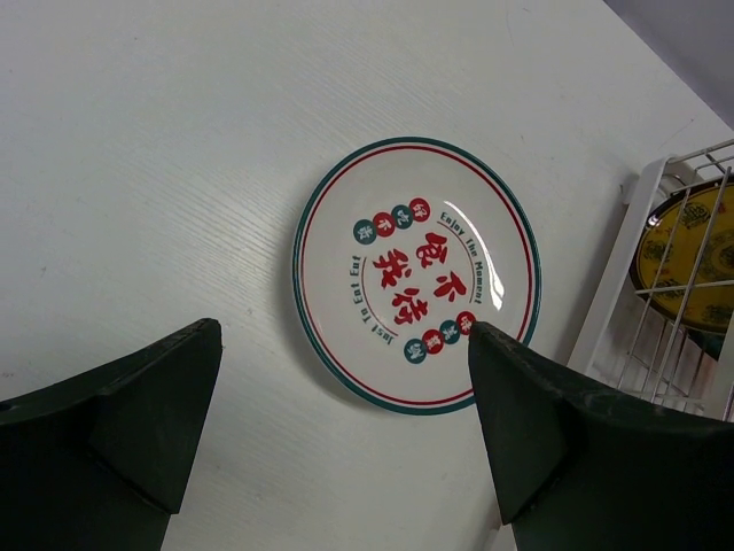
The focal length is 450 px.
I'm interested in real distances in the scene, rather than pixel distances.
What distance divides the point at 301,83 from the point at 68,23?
6.11 inches

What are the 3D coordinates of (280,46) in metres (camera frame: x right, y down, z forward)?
(-0.059, -0.176, 0.338)

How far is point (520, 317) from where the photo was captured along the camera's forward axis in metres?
0.354

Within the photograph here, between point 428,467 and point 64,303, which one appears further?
point 428,467

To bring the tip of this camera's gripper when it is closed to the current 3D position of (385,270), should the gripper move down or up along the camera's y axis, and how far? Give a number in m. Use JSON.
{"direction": "up", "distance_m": 0.024}

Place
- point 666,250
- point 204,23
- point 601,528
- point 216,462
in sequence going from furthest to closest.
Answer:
point 666,250, point 204,23, point 216,462, point 601,528

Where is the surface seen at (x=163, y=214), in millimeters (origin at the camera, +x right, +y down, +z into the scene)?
(-130, -44, 299)

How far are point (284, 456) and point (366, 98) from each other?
27.7cm

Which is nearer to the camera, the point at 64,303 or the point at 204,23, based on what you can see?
the point at 64,303

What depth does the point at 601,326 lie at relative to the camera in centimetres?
37.8

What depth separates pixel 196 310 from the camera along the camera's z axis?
300 mm

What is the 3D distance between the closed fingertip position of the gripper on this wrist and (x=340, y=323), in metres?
0.163

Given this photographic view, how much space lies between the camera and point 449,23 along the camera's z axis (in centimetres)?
39.3

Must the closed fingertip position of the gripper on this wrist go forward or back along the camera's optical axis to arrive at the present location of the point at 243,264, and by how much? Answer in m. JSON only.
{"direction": "forward", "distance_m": 0.164}

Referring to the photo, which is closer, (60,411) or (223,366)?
(60,411)

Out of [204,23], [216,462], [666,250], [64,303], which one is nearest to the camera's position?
[64,303]

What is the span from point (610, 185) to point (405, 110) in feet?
0.743

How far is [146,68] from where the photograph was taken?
0.304 meters

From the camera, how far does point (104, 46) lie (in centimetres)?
29.7

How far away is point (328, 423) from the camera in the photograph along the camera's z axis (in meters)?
0.323

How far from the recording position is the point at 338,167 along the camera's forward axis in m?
0.307

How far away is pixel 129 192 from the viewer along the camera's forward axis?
293 millimetres

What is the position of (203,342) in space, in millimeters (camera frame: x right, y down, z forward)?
(-46, 19, 133)

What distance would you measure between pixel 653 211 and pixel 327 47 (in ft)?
1.043

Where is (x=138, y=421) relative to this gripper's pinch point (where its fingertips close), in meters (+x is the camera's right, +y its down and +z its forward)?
(-0.042, 0.013, -0.054)

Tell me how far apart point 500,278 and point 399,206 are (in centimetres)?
10.1

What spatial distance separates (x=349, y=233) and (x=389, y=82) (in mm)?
139
